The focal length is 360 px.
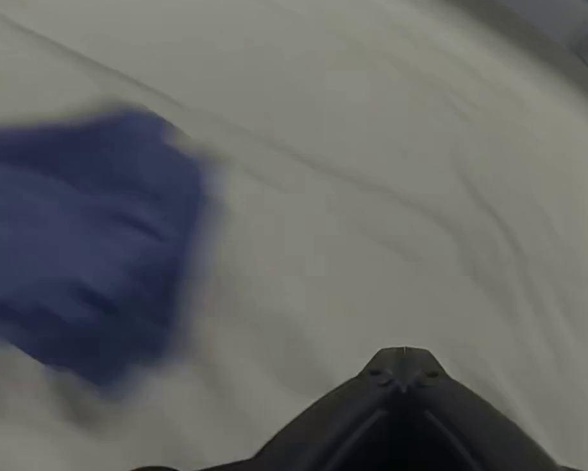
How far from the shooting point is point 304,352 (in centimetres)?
22.0

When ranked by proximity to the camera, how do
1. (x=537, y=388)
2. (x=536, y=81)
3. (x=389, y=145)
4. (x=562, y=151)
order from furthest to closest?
1. (x=536, y=81)
2. (x=562, y=151)
3. (x=389, y=145)
4. (x=537, y=388)

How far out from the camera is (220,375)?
204mm

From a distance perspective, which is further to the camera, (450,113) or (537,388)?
(450,113)

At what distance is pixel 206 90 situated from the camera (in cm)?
28.9

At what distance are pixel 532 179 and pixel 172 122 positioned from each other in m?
0.367

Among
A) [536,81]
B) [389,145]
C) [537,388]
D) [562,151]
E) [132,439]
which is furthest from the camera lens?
[536,81]

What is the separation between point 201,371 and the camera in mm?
203

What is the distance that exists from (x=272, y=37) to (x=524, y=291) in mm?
347

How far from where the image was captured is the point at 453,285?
260mm

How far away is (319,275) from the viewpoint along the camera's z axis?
244mm

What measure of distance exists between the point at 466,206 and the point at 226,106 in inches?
8.89

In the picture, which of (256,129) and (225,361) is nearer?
(225,361)

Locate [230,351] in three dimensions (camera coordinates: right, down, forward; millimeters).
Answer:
(-40, 68, 211)

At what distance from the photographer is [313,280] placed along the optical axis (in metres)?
0.242

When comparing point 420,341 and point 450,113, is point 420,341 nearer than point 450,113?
Yes

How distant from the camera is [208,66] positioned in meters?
0.301

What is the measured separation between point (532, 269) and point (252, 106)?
0.951 feet

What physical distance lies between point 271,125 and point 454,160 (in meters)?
0.178

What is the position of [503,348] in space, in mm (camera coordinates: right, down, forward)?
(156, 94, 243)

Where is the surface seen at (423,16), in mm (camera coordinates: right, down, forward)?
(177, -331, 455)

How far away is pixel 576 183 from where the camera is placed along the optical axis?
1.188 feet

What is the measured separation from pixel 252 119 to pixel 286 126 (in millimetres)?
28
